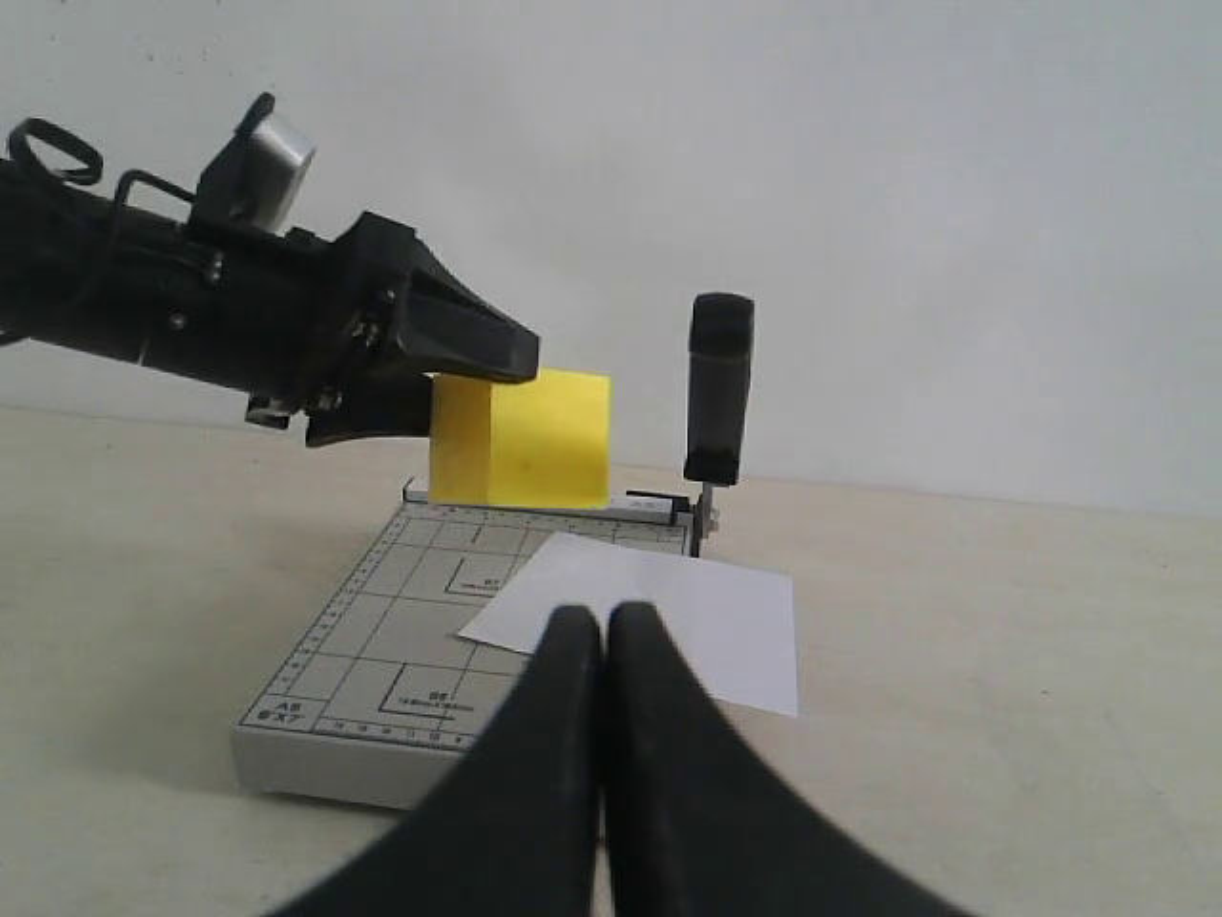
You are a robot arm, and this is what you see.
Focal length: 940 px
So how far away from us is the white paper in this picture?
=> 47.0 centimeters
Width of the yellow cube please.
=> 4.6 centimeters
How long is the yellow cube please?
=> 7.0 centimeters
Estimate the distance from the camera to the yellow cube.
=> 35.7 centimeters
